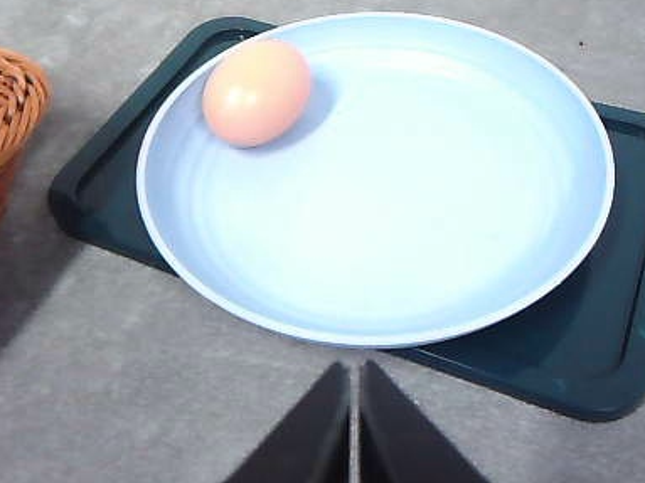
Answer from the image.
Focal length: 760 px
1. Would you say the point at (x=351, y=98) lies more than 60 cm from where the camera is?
nope
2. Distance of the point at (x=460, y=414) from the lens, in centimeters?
28.0 cm
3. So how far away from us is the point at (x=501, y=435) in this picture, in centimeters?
27.4 cm
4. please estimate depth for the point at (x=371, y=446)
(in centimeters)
9.6 cm
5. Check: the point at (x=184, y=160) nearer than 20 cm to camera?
nope
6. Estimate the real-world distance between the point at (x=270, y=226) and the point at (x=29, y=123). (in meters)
0.104 m
